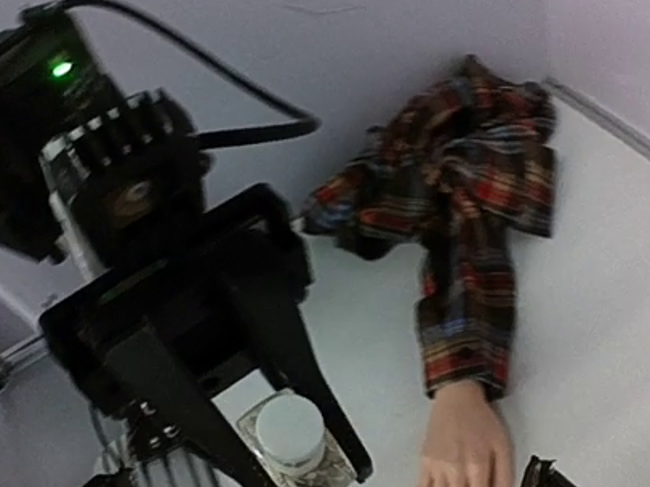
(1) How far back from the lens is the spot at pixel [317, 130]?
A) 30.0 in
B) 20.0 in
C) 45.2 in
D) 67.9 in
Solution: A)
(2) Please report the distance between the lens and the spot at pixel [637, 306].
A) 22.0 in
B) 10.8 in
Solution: A)
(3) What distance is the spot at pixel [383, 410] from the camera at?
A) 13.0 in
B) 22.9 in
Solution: B)
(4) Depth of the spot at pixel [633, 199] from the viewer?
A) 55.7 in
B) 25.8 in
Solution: B)
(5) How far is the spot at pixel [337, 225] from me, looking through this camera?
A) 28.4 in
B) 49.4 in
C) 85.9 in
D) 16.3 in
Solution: A)
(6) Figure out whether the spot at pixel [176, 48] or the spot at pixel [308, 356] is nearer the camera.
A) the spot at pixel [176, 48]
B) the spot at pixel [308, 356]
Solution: B)
